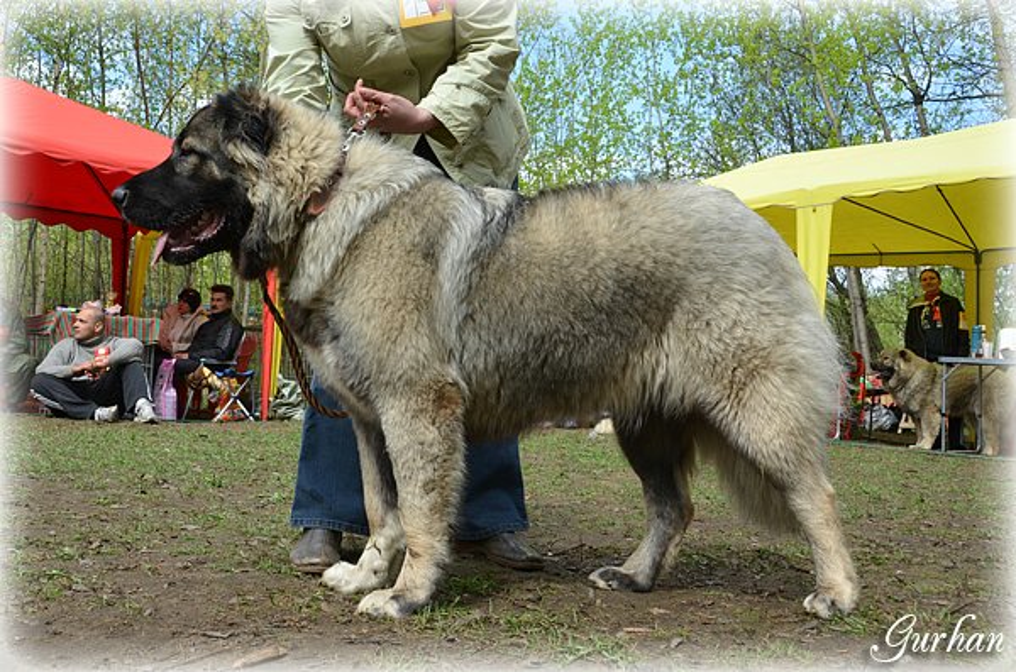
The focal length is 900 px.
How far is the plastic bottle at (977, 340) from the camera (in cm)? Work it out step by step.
Opposite edges: (977, 324), (976, 357)
True span ≈ 40.3 cm
Apparent span = √((977 - 976)² + (357 - 324)²) = 33 px
Depth = focal length · true span / apparent span = 900 · 40.3 / 33 = 1099.1 cm
